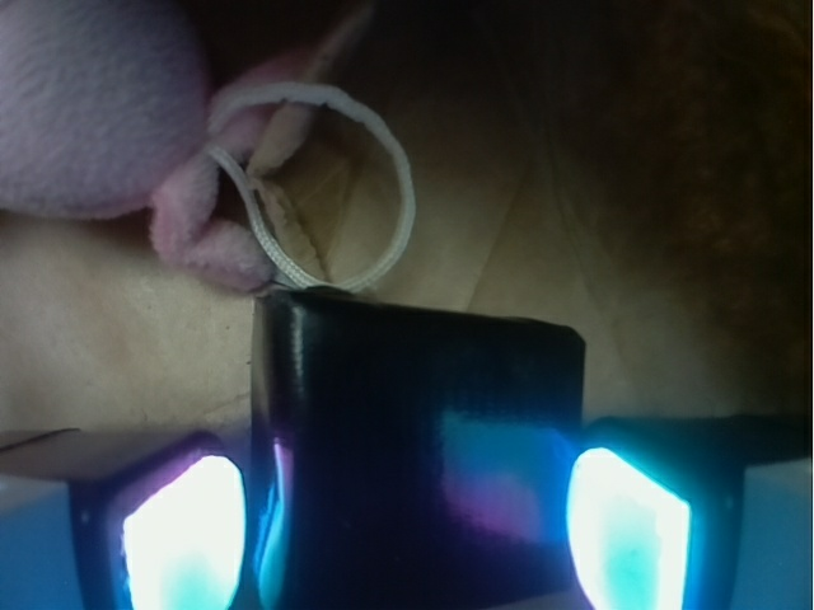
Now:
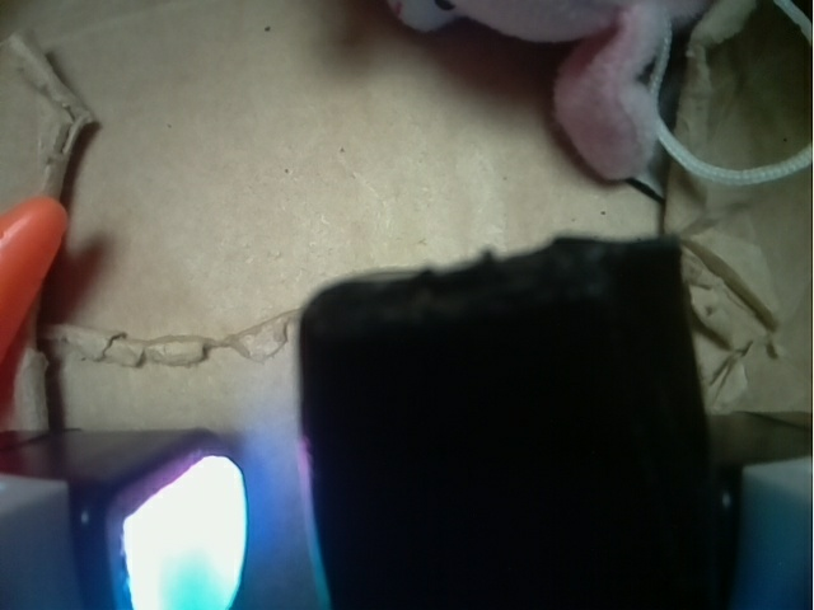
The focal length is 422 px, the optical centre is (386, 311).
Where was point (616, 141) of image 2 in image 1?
[216, 271]
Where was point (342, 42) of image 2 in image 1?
out of view
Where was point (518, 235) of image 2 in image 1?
[171, 357]
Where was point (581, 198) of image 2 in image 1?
[224, 311]
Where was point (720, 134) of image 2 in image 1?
[340, 224]
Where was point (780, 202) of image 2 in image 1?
[409, 271]
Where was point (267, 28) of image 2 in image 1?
out of view
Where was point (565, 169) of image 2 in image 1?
[205, 287]
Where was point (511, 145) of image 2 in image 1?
[152, 275]
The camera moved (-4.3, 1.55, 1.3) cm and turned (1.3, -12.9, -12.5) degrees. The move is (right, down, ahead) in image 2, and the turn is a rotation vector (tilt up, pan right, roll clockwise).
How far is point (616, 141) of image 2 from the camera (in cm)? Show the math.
Same point in image 1: (216, 271)
Lens distortion: too large to triangulate
Depth ~ 5.8 cm
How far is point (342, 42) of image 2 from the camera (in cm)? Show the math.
Same point in image 1: out of view, so can't triangulate
Depth ~ 7.1 cm
